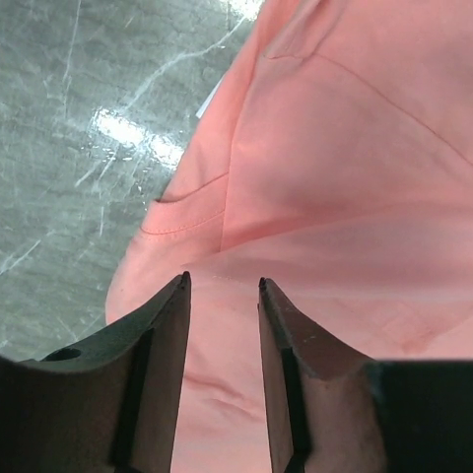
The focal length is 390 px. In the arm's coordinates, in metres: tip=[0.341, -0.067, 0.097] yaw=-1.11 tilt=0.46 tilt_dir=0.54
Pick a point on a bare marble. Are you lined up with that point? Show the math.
Bare marble: pixel (62, 102)
Spot straight below the gripper: (236, 212)
Error right in the image ≈ -0.096 m
Error up in the image ≈ 0.059 m
Image right, in the arm's axes = (cos(yaw), sin(yaw)) = (cos(-1.11), sin(-1.11)) = (0.445, -0.896)
Image up, in the arm's axes = (-sin(yaw), cos(yaw)) = (0.896, 0.445)
Move = error right * image right + error up * image up = -0.096 * (0.445, -0.896) + 0.059 * (0.896, 0.445) = (0.010, 0.112) m
Goal = tip + move = (0.341, -0.067) + (0.010, 0.112) = (0.351, 0.045) m
Distance to move = sqrt(0.010^2 + 0.112^2) = 0.112 m
Lined up (within 0.02 m)? 0.112 >= 0.02, so no
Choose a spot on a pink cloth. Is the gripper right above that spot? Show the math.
Pink cloth: pixel (370, 163)
Spot straight below the gripper: (236, 212)
Error right in the image ≈ 0.072 m
Error up in the image ≈ 0.031 m
Image right, in the arm's axes = (cos(yaw), sin(yaw)) = (cos(-1.11), sin(-1.11)) = (0.445, -0.896)
Image up, in the arm's axes = (-sin(yaw), cos(yaw)) = (0.896, 0.445)
Move = error right * image right + error up * image up = 0.072 * (0.445, -0.896) + 0.031 * (0.896, 0.445) = (0.060, -0.051) m
Goal = tip + move = (0.341, -0.067) + (0.060, -0.051) = (0.401, -0.118) m
Distance to move = sqrt(0.060^2 + (-0.051)^2) = 0.079 m
Lined up (within 0.02 m)? 0.079 >= 0.02, so no
